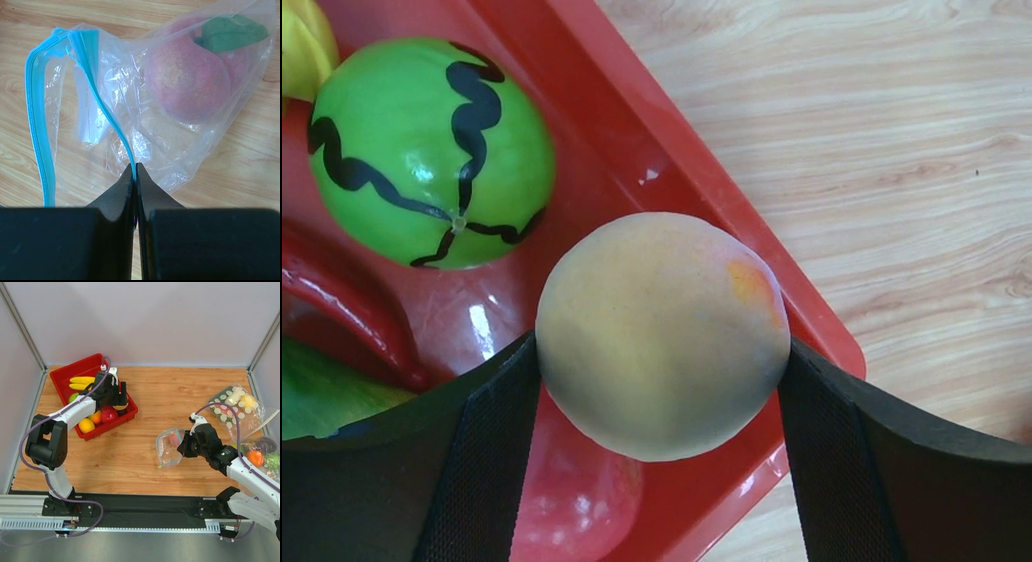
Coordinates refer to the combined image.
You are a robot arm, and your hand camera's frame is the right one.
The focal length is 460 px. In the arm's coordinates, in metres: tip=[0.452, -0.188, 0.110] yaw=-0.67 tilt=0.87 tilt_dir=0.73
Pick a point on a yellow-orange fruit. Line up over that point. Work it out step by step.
Yellow-orange fruit: pixel (663, 337)
Going straight down, the gripper lands at: (661, 347)
Error right in the picture ≈ -0.008 m
Error up in the picture ≈ 0.008 m
Picture right, in the arm's axes = (cos(yaw), sin(yaw)) = (cos(-0.67), sin(-0.67)) = (0.784, -0.621)
Picture up, in the arm's axes = (-sin(yaw), cos(yaw)) = (0.621, 0.784)
Move = error right * picture right + error up * picture up = -0.008 * (0.784, -0.621) + 0.008 * (0.621, 0.784) = (-0.001, 0.011) m
New position = tip + move = (0.452, -0.188) + (-0.001, 0.011) = (0.451, -0.177) m
Length of the move = sqrt((-0.001)^2 + 0.011^2) = 0.011 m
Lined up already (within 0.02 m)? 0.011 < 0.02, so yes
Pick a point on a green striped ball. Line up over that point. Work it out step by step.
Green striped ball: pixel (429, 152)
Going straight down, the gripper lands at: (661, 347)
Error right in the picture ≈ -0.071 m
Error up in the picture ≈ 0.060 m
Picture right, in the arm's axes = (cos(yaw), sin(yaw)) = (cos(-0.67), sin(-0.67)) = (0.784, -0.621)
Picture up, in the arm's axes = (-sin(yaw), cos(yaw)) = (0.621, 0.784)
Move = error right * picture right + error up * picture up = -0.071 * (0.784, -0.621) + 0.060 * (0.621, 0.784) = (-0.018, 0.091) m
New position = tip + move = (0.452, -0.188) + (-0.018, 0.091) = (0.434, -0.097) m
Length of the move = sqrt((-0.018)^2 + 0.091^2) = 0.093 m
Lined up already (within 0.02 m)? 0.093 >= 0.02, so no
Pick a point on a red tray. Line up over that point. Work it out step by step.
Red tray: pixel (632, 105)
Going straight down, the gripper lands at: (661, 347)
Error right in the picture ≈ -0.009 m
Error up in the picture ≈ 0.082 m
Picture right, in the arm's axes = (cos(yaw), sin(yaw)) = (cos(-0.67), sin(-0.67)) = (0.784, -0.621)
Picture up, in the arm's axes = (-sin(yaw), cos(yaw)) = (0.621, 0.784)
Move = error right * picture right + error up * picture up = -0.009 * (0.784, -0.621) + 0.082 * (0.621, 0.784) = (0.044, 0.070) m
New position = tip + move = (0.452, -0.188) + (0.044, 0.070) = (0.496, -0.118) m
Length of the move = sqrt(0.044^2 + 0.070^2) = 0.083 m
Lined up already (within 0.02 m)? 0.083 >= 0.02, so no
